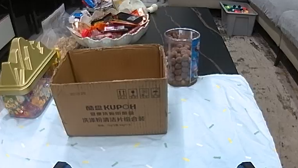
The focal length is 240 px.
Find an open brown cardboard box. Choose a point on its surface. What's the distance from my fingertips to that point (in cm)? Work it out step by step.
Where the fingertips would meet: pixel (155, 163), depth ≈ 12.9 cm
Open brown cardboard box: pixel (112, 94), depth ≈ 45.4 cm
Forward = object depth - fingertip depth = 45.4 - 12.9 = 32.5 cm
Right of the fingertips ≈ -8.1 cm
Down from the fingertips ≈ -4.2 cm
Distance = √(forward² + right² + down²) = √(32.5² + (-8.1)² + (-4.2)²) = 33.8 cm
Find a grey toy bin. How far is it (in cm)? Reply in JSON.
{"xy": [238, 18], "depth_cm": 176.2}
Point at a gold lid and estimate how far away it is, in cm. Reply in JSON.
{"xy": [25, 79], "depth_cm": 54.4}
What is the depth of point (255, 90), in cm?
129.2
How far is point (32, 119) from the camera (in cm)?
58.3
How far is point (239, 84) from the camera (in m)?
0.660
